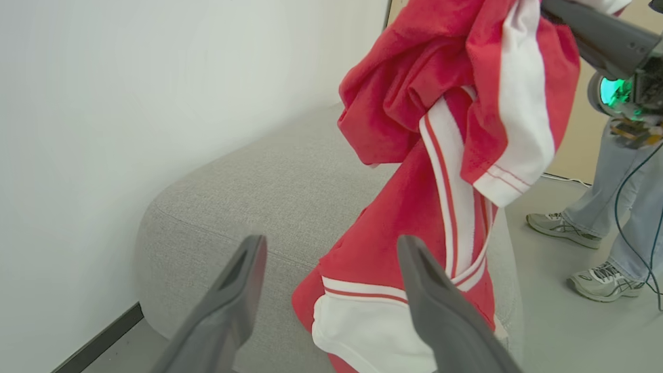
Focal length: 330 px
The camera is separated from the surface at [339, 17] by 1086 millimeters.
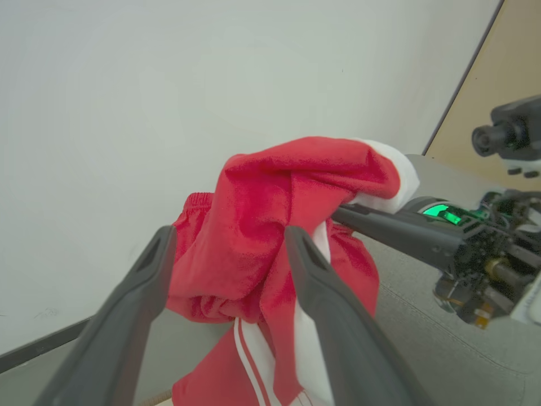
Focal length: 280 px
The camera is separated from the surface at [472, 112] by 1398 millimeters.
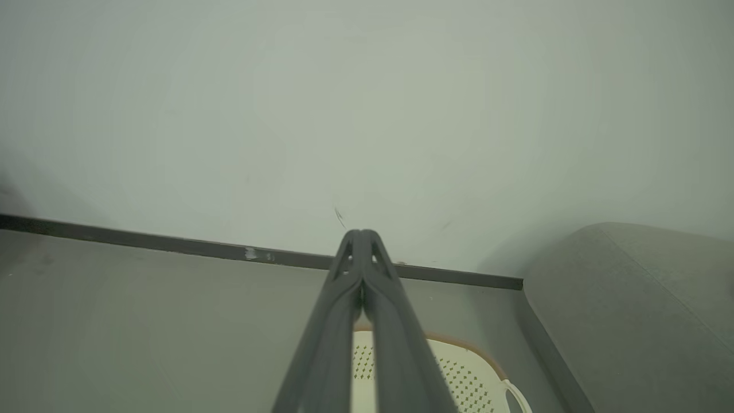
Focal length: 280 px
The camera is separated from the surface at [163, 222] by 638 millimeters.
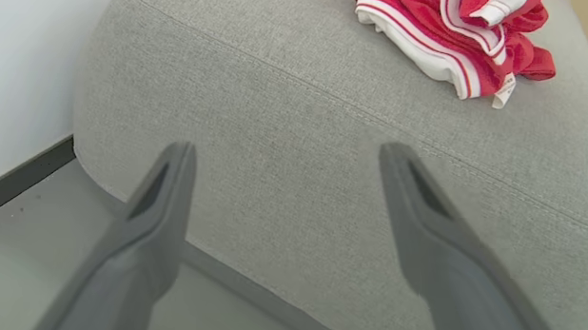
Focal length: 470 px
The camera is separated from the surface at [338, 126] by 372 millimeters.
